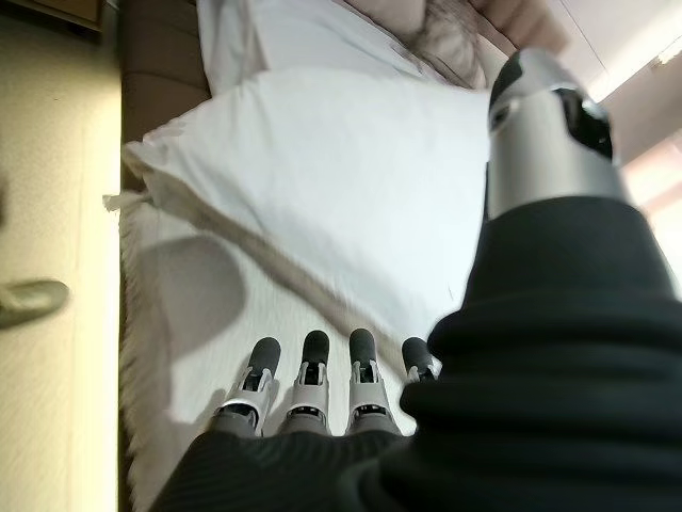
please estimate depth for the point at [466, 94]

approx. 59.6 cm

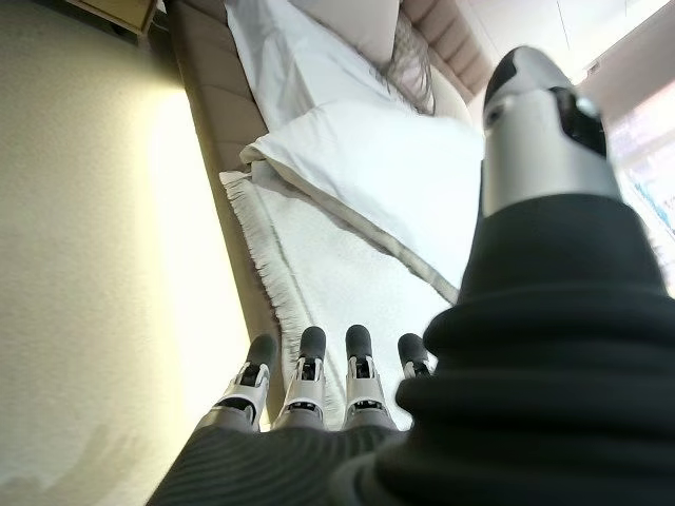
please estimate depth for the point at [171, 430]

approx. 55.9 cm

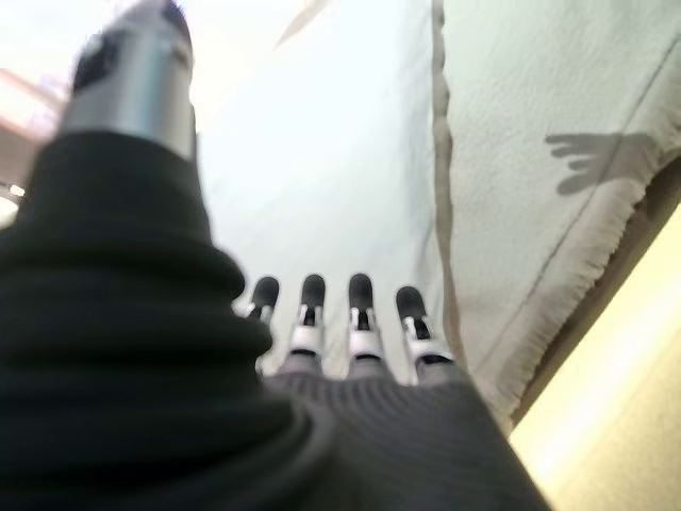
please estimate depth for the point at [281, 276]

approx. 50.6 cm

